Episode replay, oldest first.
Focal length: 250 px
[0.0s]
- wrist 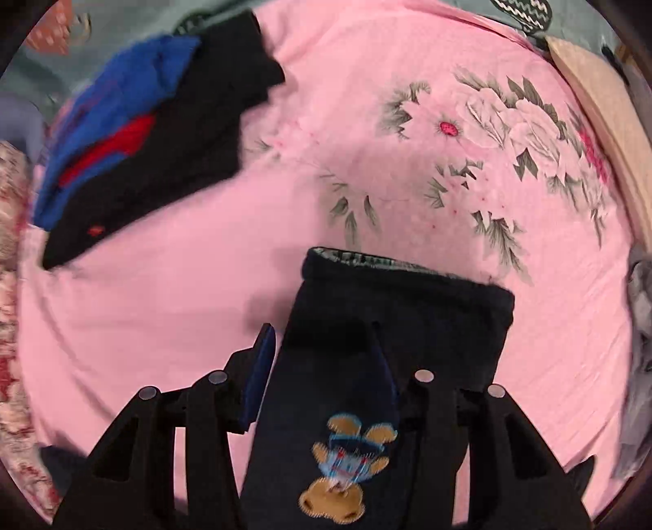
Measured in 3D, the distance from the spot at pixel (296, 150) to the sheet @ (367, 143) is 4.7 cm.
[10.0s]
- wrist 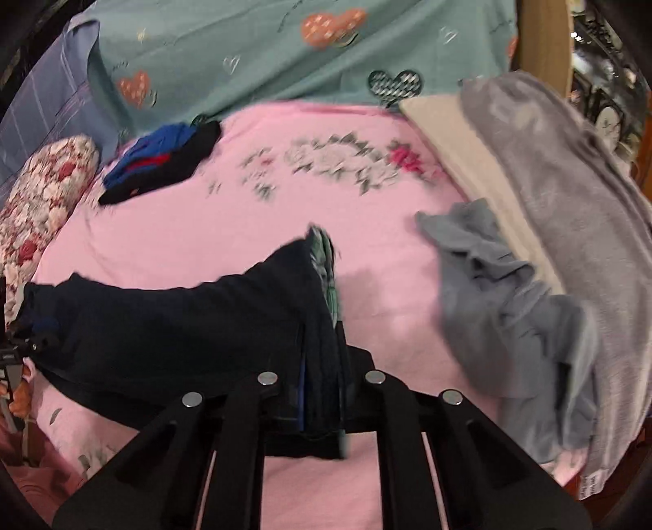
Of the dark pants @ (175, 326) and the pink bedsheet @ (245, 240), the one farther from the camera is the pink bedsheet.
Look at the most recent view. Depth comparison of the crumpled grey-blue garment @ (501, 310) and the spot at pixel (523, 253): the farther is the spot at pixel (523, 253).
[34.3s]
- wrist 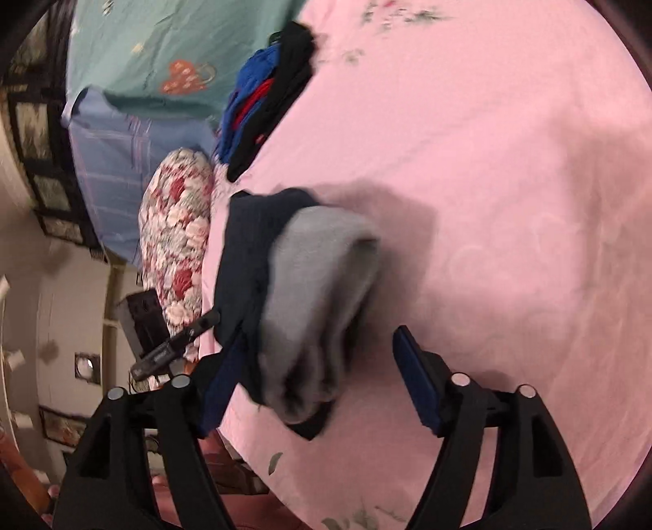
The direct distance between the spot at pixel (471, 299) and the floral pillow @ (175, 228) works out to 71.0 cm.
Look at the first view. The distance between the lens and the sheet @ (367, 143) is 15.1 cm.
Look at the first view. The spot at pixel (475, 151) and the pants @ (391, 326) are 14.2 cm apart.
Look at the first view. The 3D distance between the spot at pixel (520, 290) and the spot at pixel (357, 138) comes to 14.9 cm.
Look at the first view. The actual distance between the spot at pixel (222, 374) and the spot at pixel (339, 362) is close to 6.4 cm.
